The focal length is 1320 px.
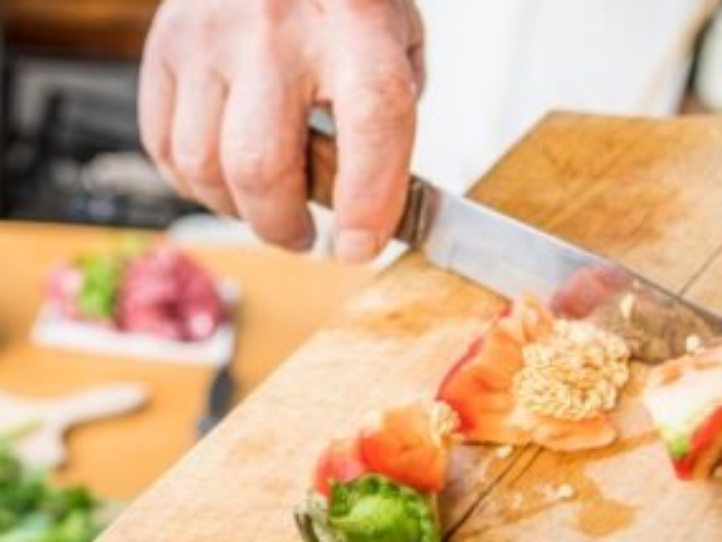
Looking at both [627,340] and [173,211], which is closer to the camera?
[627,340]

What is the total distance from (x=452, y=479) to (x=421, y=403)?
43 mm

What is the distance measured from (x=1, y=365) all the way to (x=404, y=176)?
71cm

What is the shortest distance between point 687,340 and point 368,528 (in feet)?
0.77

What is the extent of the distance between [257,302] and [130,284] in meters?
0.17

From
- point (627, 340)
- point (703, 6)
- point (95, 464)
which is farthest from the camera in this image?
point (703, 6)

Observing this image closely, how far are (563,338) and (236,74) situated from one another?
0.24 metres

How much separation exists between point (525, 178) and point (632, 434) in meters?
0.22

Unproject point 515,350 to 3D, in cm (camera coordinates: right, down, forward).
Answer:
(7, 4, 69)

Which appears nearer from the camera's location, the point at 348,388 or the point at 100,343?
the point at 348,388

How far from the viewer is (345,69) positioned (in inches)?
29.5

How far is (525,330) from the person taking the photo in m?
0.71

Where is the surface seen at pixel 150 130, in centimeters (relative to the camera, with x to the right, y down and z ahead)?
(-13, -9, 83)

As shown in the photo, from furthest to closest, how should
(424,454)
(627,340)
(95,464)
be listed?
(95,464)
(627,340)
(424,454)

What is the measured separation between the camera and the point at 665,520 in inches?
24.5

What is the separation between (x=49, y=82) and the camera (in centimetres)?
331

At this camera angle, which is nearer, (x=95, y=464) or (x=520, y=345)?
(x=520, y=345)

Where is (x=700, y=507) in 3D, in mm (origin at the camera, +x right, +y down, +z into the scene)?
(149, 108, 629)

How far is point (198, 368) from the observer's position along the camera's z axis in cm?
135

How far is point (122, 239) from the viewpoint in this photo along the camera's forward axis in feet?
5.21

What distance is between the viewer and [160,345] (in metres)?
1.36

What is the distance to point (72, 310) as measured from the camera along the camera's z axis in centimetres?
140

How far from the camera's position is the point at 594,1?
284cm
